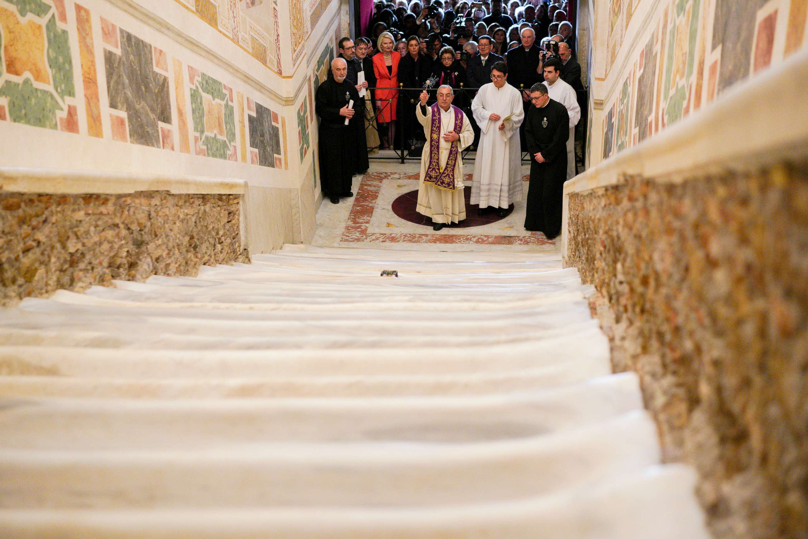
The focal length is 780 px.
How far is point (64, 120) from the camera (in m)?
4.487
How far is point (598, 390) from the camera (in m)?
3.230
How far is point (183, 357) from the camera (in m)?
3.494
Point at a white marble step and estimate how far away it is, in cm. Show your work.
Location: (288, 305)
Edges: (50, 297), (587, 293)
Size in pixels = sqrt((587 - 50)^2 + (297 - 293)^2) = 537 px
Physical size ≈ 278.2 cm
Distance from the camera = focal length * physical size / size in pixels = 780 * 278.2 / 537 = 404.1 cm
